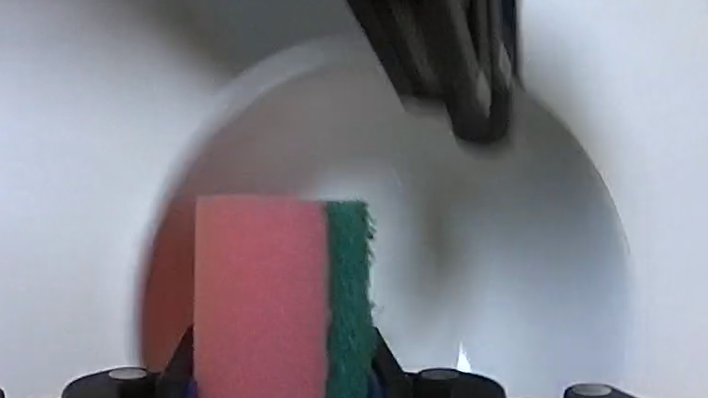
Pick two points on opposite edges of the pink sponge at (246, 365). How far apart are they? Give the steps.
True size ~ 2.2 cm
Endpoints: (194, 365), (328, 365)
Size in the image = 328 - 194 = 134 px
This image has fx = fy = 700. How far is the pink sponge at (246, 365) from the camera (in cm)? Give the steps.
Depth = focal length * true size / size in the image = 700 * 2.2 / 134 = 11.5 cm
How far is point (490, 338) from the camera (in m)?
0.239
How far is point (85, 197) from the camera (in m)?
0.237
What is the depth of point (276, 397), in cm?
10.9
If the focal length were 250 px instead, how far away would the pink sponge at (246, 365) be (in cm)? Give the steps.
Depth = focal length * true size / size in the image = 250 * 2.2 / 134 = 4.1 cm
